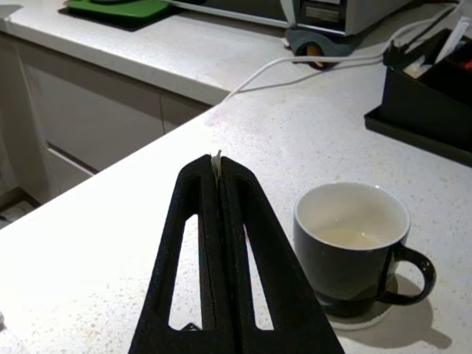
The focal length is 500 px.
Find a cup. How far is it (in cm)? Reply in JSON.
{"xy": [351, 216], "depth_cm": 44.4}
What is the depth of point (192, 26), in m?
1.075
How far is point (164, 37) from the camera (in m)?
1.047
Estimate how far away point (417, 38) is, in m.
0.850
